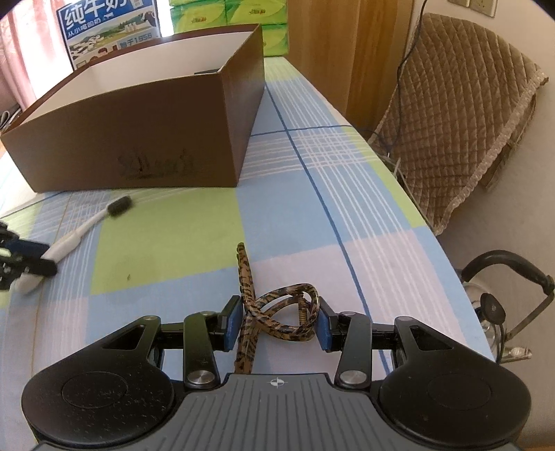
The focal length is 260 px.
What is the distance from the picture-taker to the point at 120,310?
178 millimetres

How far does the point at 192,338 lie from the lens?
0.076 m

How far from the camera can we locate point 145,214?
0.236m

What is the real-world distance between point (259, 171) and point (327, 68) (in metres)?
0.636

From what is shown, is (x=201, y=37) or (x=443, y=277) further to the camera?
(x=201, y=37)

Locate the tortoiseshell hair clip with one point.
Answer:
[274, 312]

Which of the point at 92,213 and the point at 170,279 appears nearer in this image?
the point at 170,279

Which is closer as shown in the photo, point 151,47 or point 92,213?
point 92,213

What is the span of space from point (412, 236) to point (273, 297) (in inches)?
5.84

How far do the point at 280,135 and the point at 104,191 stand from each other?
0.228 metres

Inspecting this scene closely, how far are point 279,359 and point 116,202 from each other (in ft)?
0.732

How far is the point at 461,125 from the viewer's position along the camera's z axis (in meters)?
0.480

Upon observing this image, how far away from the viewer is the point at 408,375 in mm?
53

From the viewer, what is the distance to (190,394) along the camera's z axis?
50mm

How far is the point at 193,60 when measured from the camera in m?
0.339

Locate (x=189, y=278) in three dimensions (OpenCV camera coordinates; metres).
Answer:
(-0.069, 0.030, 0.196)

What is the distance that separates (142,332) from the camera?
0.258 ft

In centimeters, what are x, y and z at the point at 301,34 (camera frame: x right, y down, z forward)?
(6.9, -57.7, 55.6)

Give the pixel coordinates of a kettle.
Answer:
(500, 305)
